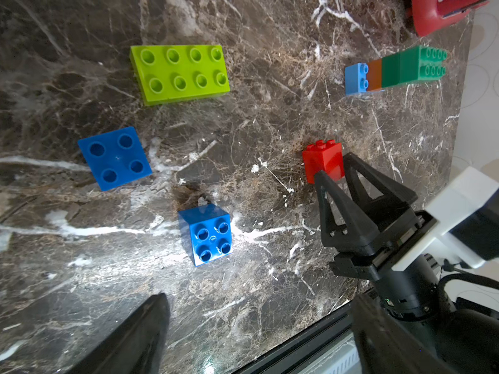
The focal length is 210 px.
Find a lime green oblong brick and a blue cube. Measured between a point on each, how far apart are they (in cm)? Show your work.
Lime green oblong brick: at (180, 73), depth ≈ 14.8 cm
Blue cube: at (205, 227), depth ≈ 15.1 cm
Difference across the image ≈ 10.4 cm
Depth difference = 15.1 − 14.8 = 0.3 cm
Straight-line distance = √(difference across the image² + depth difference²) = √(10.4² + 0.3²) = 10.4 cm
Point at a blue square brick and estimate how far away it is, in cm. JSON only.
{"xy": [111, 151], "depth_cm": 13.3}
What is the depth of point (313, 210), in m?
0.276
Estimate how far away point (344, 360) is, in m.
0.365
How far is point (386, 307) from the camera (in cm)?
21.6
